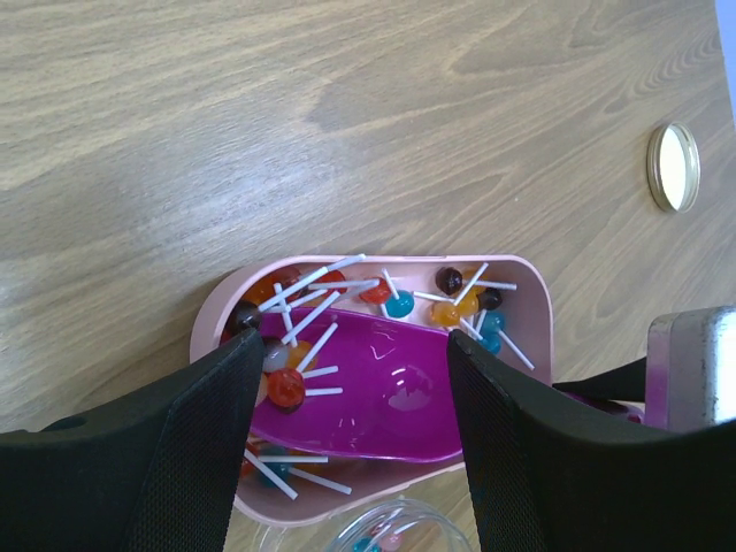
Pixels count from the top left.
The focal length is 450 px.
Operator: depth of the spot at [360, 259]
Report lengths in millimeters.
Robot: about 195 mm
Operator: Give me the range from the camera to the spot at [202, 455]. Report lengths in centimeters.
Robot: about 9.8 cm
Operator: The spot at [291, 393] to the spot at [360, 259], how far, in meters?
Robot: about 0.063 m
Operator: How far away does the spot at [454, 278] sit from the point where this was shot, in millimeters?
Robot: about 247 mm
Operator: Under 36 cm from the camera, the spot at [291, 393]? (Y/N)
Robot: Y
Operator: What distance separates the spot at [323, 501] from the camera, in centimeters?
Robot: about 18.4 cm
